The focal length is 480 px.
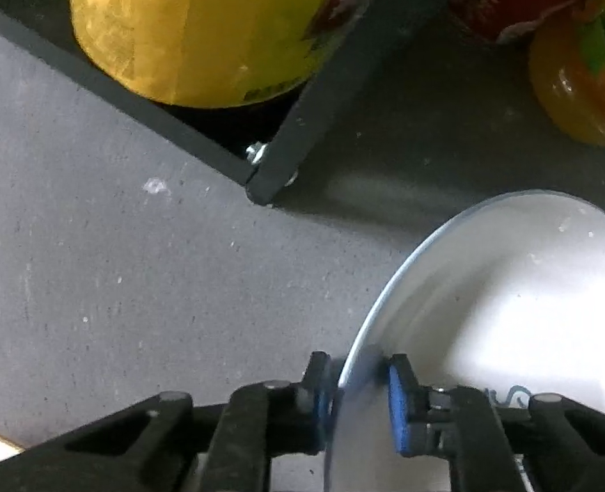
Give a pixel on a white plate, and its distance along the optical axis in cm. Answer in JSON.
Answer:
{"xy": [546, 310], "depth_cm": 18.8}

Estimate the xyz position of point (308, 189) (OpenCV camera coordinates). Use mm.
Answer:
(2, -21, 180)

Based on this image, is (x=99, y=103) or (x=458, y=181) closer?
(x=99, y=103)

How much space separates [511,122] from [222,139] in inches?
5.95

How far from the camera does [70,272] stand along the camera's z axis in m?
0.149

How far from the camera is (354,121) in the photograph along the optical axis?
0.626 feet

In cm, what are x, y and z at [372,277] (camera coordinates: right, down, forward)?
(2.7, 1.2, 18.2)

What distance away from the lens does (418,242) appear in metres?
0.190

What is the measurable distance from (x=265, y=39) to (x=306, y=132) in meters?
0.026

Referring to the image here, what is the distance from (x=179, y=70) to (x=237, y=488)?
4.10 inches

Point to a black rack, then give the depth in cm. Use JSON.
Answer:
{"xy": [371, 34], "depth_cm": 7.5}

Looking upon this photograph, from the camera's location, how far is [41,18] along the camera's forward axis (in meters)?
0.137

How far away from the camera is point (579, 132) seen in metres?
0.221

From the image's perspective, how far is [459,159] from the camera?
204 millimetres

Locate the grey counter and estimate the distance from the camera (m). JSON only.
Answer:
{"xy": [46, 222], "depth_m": 0.149}

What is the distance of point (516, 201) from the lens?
0.160 metres

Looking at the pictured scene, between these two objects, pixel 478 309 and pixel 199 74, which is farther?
pixel 478 309

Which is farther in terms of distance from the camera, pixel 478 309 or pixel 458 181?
pixel 458 181

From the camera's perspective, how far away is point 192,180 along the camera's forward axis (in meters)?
0.167

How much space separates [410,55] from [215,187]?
11.1cm
